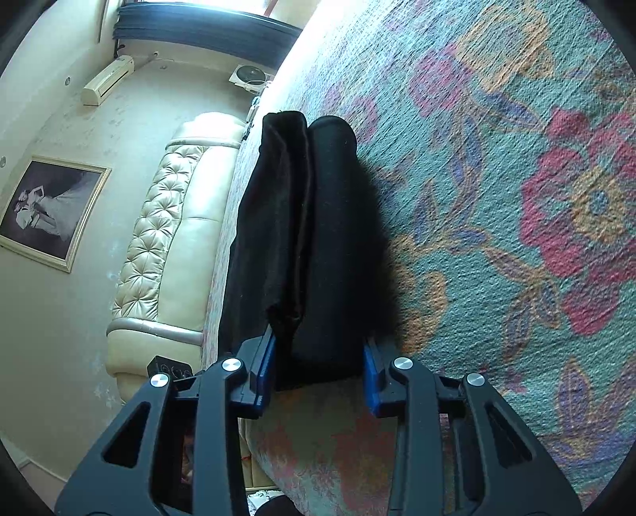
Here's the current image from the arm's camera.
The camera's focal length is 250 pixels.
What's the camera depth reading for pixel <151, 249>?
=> About 1144 mm from the camera.
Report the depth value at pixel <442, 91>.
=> The camera is 115 mm from pixel <442, 91>.
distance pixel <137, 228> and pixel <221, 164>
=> About 688 mm.
